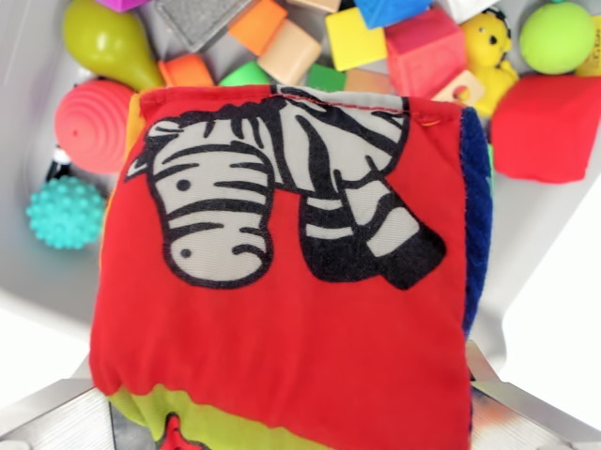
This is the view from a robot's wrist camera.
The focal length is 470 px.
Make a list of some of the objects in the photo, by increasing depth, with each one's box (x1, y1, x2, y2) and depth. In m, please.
1. red block: [385, 8, 467, 98]; 0.390 m
2. coral ridged ball: [54, 81, 133, 173]; 0.392 m
3. olive green maraca: [63, 0, 164, 91]; 0.397 m
4. light green ball: [520, 2, 595, 75]; 0.399 m
5. red block: [491, 75, 601, 183]; 0.401 m
6. natural wooden block: [432, 70, 485, 107]; 0.406 m
7. yellow block: [326, 8, 387, 71]; 0.408 m
8. yellow bear toy: [461, 8, 518, 118]; 0.413 m
9. natural wooden block: [257, 19, 321, 85]; 0.418 m
10. orange block: [229, 0, 287, 55]; 0.421 m
11. teal spiky ball: [26, 176, 106, 249]; 0.435 m
12. natural wooden block: [345, 68, 394, 95]; 0.450 m

